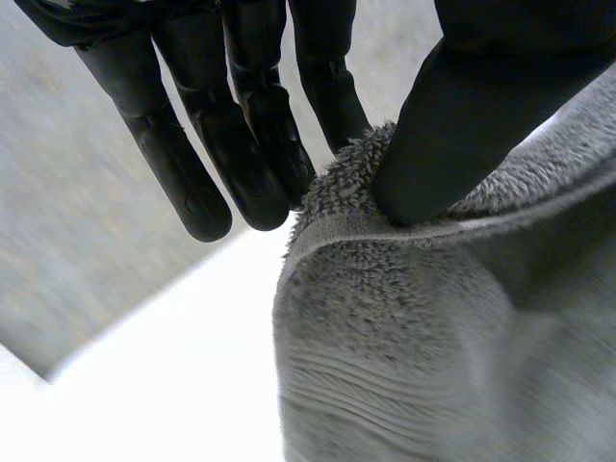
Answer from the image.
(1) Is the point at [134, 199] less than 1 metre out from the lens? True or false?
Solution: True
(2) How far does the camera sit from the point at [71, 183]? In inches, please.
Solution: About 24.4 inches
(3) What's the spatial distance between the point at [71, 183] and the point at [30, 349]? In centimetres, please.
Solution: About 29.5 centimetres
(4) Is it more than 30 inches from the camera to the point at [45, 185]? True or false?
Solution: False
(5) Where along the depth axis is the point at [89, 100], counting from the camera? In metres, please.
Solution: About 0.608 metres
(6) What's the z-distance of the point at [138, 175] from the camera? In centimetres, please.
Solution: About 66.1 centimetres
